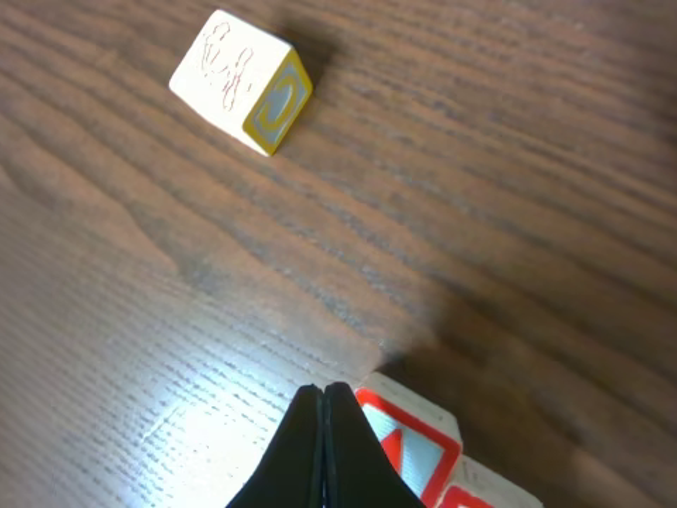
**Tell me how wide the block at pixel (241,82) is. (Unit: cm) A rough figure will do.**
Just about 4 cm.

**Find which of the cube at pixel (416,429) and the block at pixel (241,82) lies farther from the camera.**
The more distant is the block.

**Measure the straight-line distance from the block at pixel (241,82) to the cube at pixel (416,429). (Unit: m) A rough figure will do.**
approx 0.11 m

